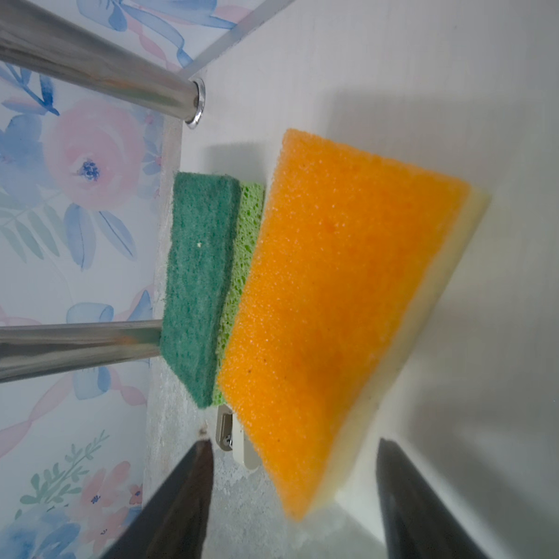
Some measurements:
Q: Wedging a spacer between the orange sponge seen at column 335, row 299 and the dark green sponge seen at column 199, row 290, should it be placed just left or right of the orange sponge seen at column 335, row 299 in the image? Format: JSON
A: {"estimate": "left"}
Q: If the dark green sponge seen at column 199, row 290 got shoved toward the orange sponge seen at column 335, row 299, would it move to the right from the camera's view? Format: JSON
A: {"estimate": "yes"}
